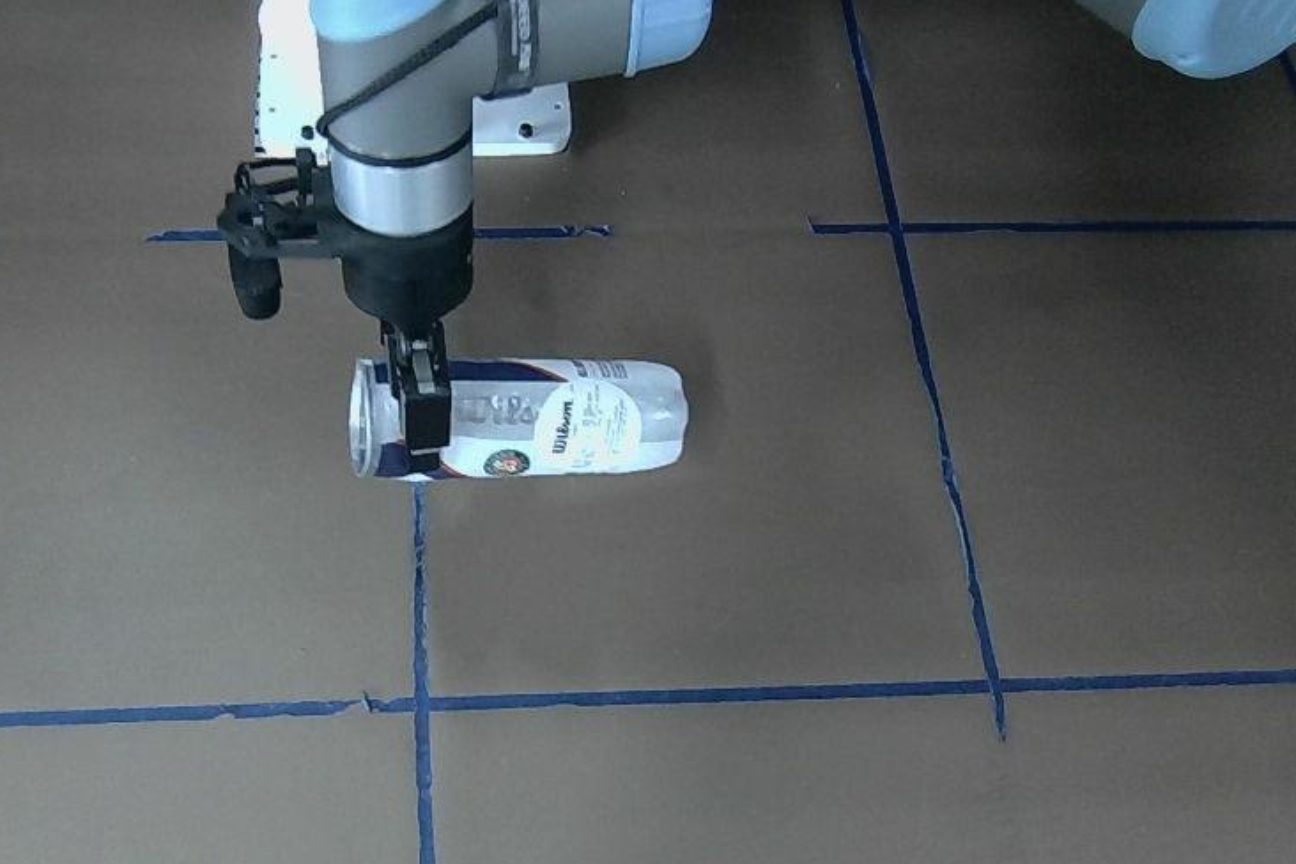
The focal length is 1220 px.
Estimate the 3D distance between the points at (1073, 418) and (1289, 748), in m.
0.28
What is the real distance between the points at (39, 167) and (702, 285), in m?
0.55
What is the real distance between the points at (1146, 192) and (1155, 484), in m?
0.29
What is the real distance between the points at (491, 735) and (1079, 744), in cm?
40.6
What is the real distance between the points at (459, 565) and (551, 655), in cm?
9.4
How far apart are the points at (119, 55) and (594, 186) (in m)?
0.43
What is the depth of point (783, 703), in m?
0.85
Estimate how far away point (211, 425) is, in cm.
91.8
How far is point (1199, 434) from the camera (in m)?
0.95
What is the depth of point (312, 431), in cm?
91.7
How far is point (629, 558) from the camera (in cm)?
88.4
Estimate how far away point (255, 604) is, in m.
0.86
